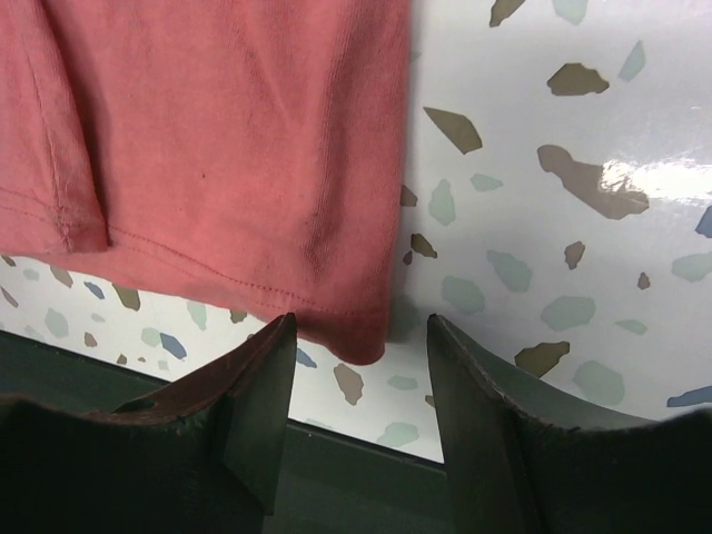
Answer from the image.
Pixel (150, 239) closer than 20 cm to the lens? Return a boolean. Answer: true
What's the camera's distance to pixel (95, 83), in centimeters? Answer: about 14.6 cm
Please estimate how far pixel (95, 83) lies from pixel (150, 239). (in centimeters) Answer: about 5.6 cm
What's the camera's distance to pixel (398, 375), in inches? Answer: about 6.6 in
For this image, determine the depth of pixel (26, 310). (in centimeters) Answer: about 23.6 cm
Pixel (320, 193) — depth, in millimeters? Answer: about 132 mm
